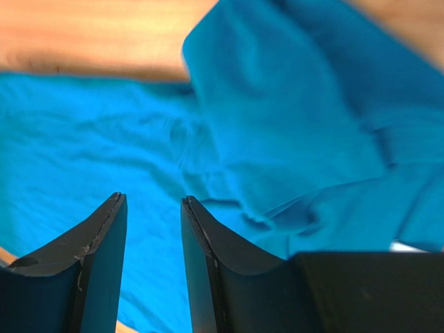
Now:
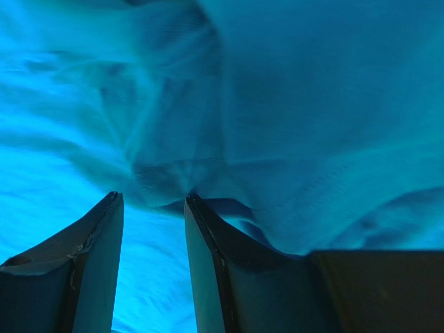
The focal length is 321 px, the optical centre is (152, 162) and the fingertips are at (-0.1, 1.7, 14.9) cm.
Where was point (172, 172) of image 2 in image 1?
[202, 179]
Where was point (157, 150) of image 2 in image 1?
[195, 165]
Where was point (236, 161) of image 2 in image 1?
[222, 165]
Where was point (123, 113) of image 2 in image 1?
[179, 144]
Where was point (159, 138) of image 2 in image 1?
[195, 158]
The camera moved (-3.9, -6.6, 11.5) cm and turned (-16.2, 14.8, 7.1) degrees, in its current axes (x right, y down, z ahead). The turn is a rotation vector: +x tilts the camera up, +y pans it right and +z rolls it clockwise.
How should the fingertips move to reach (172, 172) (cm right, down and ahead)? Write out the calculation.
Same point in image 1: (202, 179)
Lens distortion: small
Corrected for the turn = (202, 179) rotated by (16.2, -14.8, -7.1) degrees = (114, 86)
Parallax in y = 86 - 172 = -86 px
Pixels from centre = 86 - 162 = -76 px
Depth = (focal length · move down - pixels from centre · move ahead) / parallax = (321 · (-6.6) - (-76) · 11.5) / (-86) = (-2118.6 - (-874)) / (-86) = -1244.6 / (-86) = 14.5 cm
Right of the camera = (x - centre x) · depth / focal length = (172 - 152) · 14.5 / 321 = 0.9 cm
Down from the camera = (y - centre y) · depth / focal length = (172 - 162) · 14.5 / 321 = 0.5 cm
Offset = (right, down, depth) - fingertips = (0.9, 0.5, 14.5) - (-0.1, 1.7, 14.9) = (1.0, -1.2, -0.4) cm
Between the fingers? maybe
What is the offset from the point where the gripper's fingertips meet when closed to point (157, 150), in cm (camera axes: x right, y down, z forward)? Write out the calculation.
Same point in image 1: (195, 165)
Lens distortion: small
Corrected for the turn = (195, 165) rotated by (16.2, -14.8, -7.1) degrees = (105, 71)
Parallax in y = 71 - 150 = -79 px
Pixels from centre = 71 - 162 = -91 px
Depth = (focal length · move down - pixels from centre · move ahead) / parallax = (321 · (-6.6) - (-91) · 11.5) / (-79) = (-2118.6 - (-1046.5)) / (-79) = -1072.1 / (-79) = 13.6 cm
Right of the camera = (x - centre x) · depth / focal length = (157 - 152) · 13.6 / 321 = 0.2 cm
Down from the camera = (y - centre y) · depth / focal length = (150 - 162) · 13.6 / 321 = -0.5 cm
Offset = (right, down, depth) - fingertips = (0.2, -0.5, 13.6) - (-0.1, 1.7, 14.9) = (0.3, -2.2, -1.3) cm
Between the fingers? no
